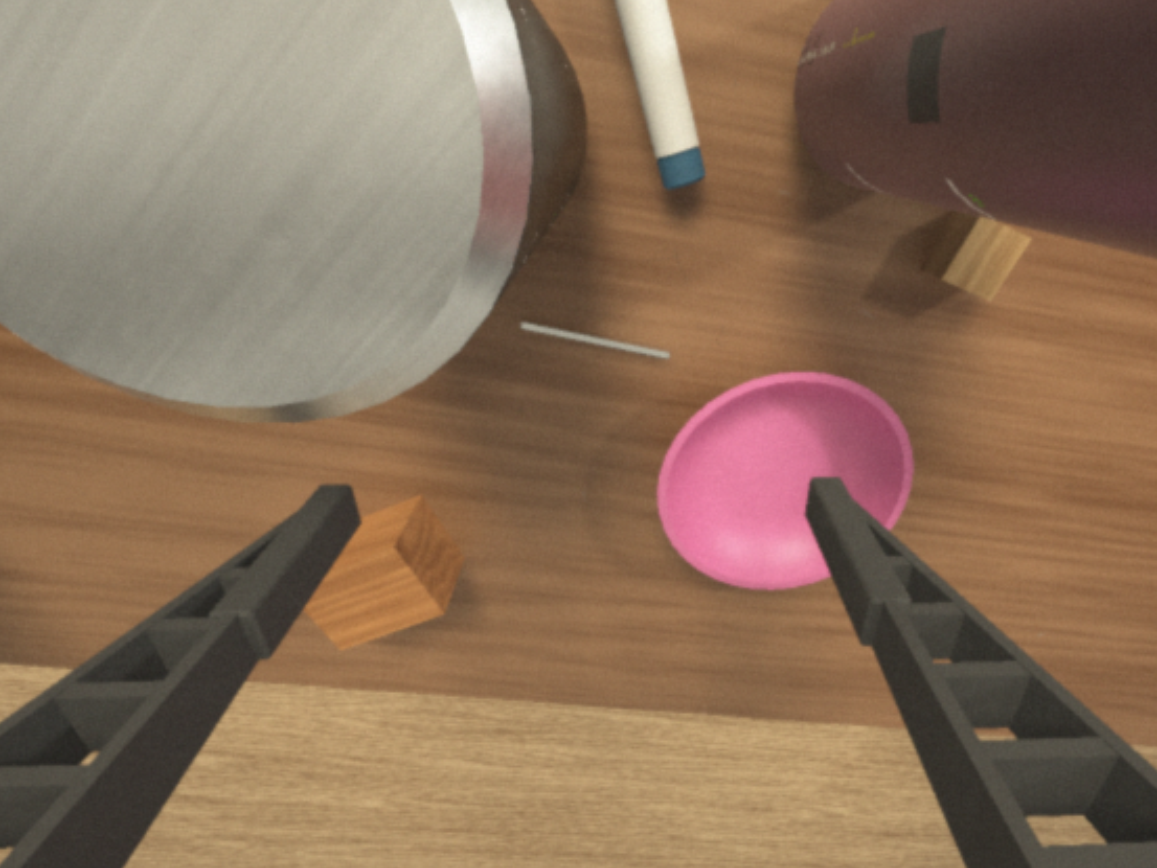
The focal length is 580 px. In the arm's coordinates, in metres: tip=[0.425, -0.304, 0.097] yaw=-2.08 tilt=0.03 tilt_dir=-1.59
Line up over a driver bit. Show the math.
Driver bit: at (595, 339)
Spot straight below the gripper: (599, 343)
Gap right in the picture ≈ -0.001 m
Gap up in the picture ≈ 0.000 m
Picture right, in the arm's axes = (cos(yaw), sin(yaw)) = (cos(-2.08), sin(-2.08)) = (-0.487, -0.873)
Picture up, in the arm's axes = (-sin(yaw), cos(yaw)) = (0.873, -0.487)
Move = gap right · picture right + gap up · picture up = -0.001 · (-0.487, -0.873) + 0.000 · (0.873, -0.487) = (0.000, 0.001) m
Goal = tip + move = (0.425, -0.304) + (0.000, 0.001) = (0.425, -0.303) m
Length of the move = √(0.000² + 0.001²) = 0.001 m
Lined up already (within 0.02 m)? 0.001 < 0.02, so yes
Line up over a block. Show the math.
Block: at (388, 576)
Spot straight below the gripper: (599, 343)
Gap right in the picture ≈ -0.072 m
Gap up in the picture ≈ -0.071 m
Picture right, in the arm's axes = (cos(yaw), sin(yaw)) = (cos(-2.08), sin(-2.08)) = (-0.487, -0.873)
Picture up, in the arm's axes = (-sin(yaw), cos(yaw)) = (0.873, -0.487)
Move = gap right · picture right + gap up · picture up = -0.072 · (-0.487, -0.873) + (-0.071) · (0.873, -0.487) = (-0.027, 0.097) m
Goal = tip + move = (0.425, -0.304) + (-0.027, 0.097) = (0.398, -0.207) m
Length of the move = √((-0.027)² + 0.097²) = 0.101 m
Lined up already (within 0.02 m)? 0.101 ≥ 0.02, so no
